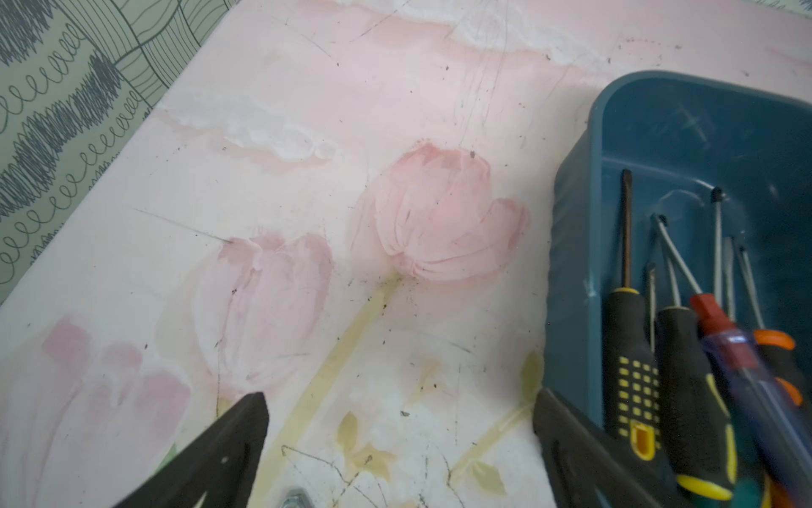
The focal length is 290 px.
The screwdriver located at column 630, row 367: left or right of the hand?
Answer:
right
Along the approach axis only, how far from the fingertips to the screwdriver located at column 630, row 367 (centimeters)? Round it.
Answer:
5 centimeters
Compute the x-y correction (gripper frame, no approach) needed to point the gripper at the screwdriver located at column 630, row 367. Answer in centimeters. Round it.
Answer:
right: 13 centimeters and down: 4 centimeters
